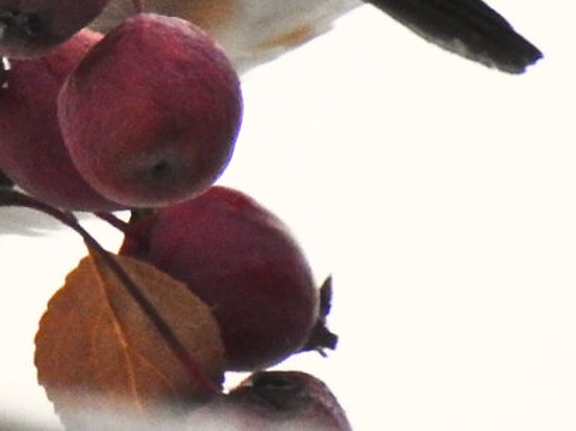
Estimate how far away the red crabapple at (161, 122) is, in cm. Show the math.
Edges: (150, 12), (150, 209)
Real span ≈ 2.3 cm
Apparent span = 209 - 12 = 197 px
Focal length ≈ 29590 px
Distance = focal length · real span / apparent span = 29590 · 2.3 / 197 = 345.5 cm
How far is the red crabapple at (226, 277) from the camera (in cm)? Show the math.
Edges: (132, 216), (335, 344)
Real span ≈ 2.9 cm
Apparent span = √((335 - 132)² + (344 - 216)²) = 240 px
Distance = focal length · real span / apparent span = 29590 · 2.9 / 240 = 357.5 cm
